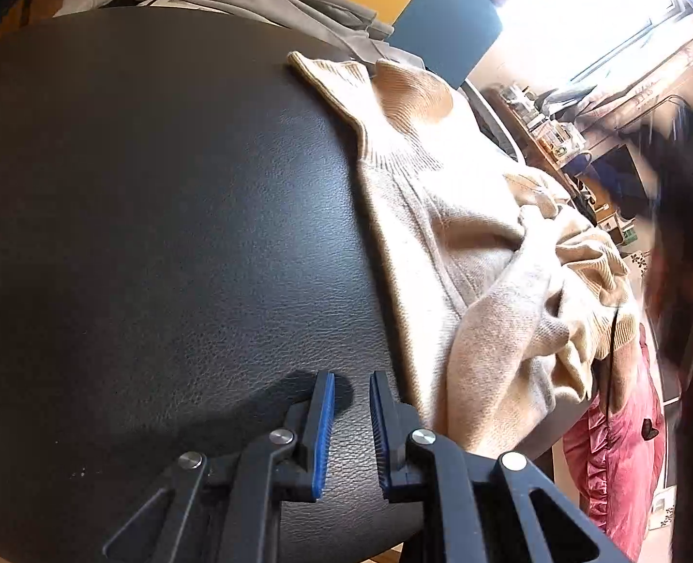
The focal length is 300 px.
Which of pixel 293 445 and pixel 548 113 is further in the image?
pixel 548 113

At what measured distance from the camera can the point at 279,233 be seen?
0.147 m

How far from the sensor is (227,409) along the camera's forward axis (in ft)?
0.329

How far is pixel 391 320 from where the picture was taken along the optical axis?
0.513ft

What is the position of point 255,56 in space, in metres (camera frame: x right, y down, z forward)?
(-0.089, -0.223, 0.225)

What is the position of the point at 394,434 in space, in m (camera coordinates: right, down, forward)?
(0.014, 0.044, 0.078)

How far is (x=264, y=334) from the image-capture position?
121mm

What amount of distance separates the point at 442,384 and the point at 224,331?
0.112 m

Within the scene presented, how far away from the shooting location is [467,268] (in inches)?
7.88

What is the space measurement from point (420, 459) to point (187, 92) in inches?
9.74

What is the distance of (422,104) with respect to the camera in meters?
0.277

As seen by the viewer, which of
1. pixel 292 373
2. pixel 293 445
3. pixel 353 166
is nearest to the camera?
pixel 293 445

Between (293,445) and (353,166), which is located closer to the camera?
(293,445)

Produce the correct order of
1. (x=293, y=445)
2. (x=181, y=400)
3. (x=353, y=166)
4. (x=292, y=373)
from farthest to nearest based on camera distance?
(x=353, y=166)
(x=292, y=373)
(x=181, y=400)
(x=293, y=445)

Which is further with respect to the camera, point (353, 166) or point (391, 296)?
point (353, 166)

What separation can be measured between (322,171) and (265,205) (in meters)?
0.052

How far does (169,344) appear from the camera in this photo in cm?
10.0

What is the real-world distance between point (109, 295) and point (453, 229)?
0.213 metres

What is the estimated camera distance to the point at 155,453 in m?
0.079

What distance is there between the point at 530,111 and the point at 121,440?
1.672 meters

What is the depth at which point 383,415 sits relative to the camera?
0.087 meters

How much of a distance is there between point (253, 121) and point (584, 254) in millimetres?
441

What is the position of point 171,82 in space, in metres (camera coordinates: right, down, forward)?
(-0.131, -0.152, 0.159)
